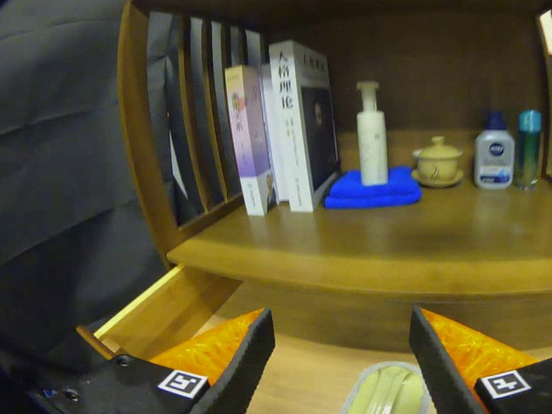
[request] I'd like to know the distance between the folded blue cloth near x=373, y=191 and the lid near x=438, y=150. (Unit: cm) Round it.
[reply] 13
[request] whats closer to the camera the drawer near x=309, y=397 or the lid near x=438, y=150
[reply] drawer
[request] Where along the depth axis is the spot at pixel x=442, y=302, counting from the camera, in cm? Round it.
[reply] 18
[request] Tell me how far into the scene the thin teal bottle near x=527, y=149 sits, measured from the camera. (Unit: cm) Round it.
[reply] 30
[request] Report the depth value at the folded blue cloth near x=373, y=191. (Unit: cm) Round it.
[reply] 37
[request] What distance separates the white pump bottle near x=371, y=136 from the camera, in cm? Round it.
[reply] 39
[request] what's the real distance the spot at pixel x=455, y=270 to the white pump bottle near x=371, y=136
(Unit: cm) Round it.
[reply] 27
[request] How far into the scene is the blue cap near x=494, y=122, counting from the camera, in cm? Round it.
[reply] 31
